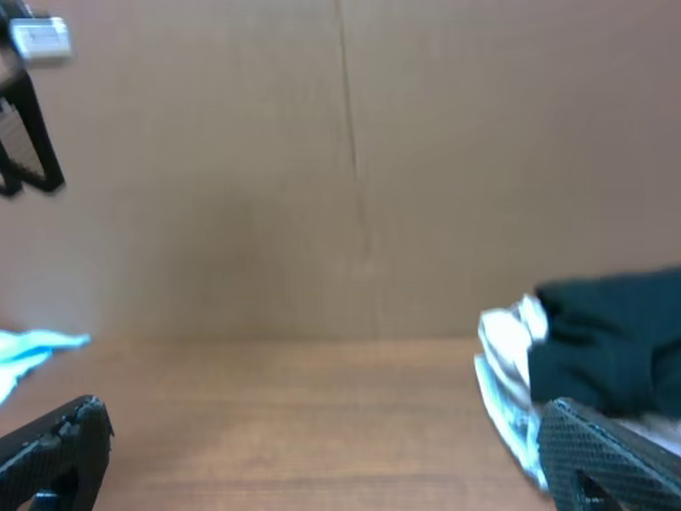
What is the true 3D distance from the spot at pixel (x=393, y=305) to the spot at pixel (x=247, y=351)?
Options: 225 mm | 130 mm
225 mm
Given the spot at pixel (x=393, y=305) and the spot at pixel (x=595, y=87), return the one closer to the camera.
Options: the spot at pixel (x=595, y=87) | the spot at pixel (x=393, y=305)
the spot at pixel (x=595, y=87)
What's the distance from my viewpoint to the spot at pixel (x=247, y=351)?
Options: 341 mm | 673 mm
673 mm
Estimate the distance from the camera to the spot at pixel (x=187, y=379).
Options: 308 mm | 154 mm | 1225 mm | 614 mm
614 mm
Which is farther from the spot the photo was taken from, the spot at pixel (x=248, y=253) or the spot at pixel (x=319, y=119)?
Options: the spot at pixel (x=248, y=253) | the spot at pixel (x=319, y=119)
the spot at pixel (x=248, y=253)
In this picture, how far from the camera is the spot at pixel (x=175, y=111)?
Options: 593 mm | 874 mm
593 mm
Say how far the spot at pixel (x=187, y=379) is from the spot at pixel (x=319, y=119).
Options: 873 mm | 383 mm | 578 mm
383 mm
